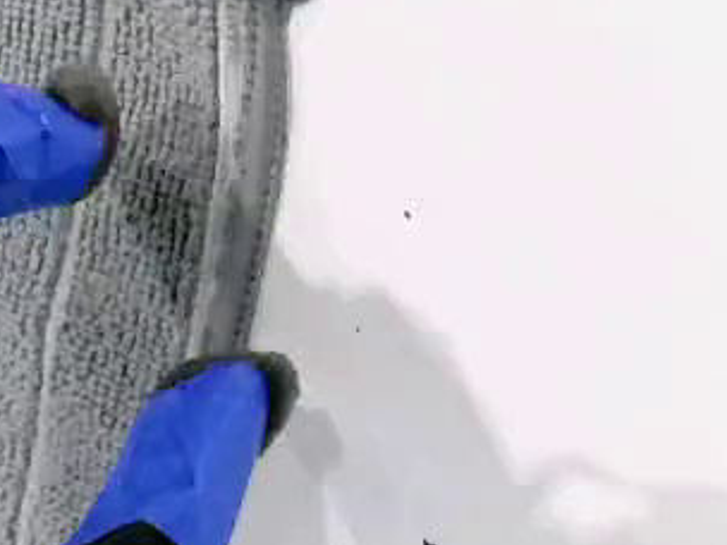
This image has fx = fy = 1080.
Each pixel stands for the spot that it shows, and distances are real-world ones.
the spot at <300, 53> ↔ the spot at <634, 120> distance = 4.8 cm
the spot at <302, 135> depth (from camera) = 15.5 cm
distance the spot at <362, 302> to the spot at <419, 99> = 3.0 cm
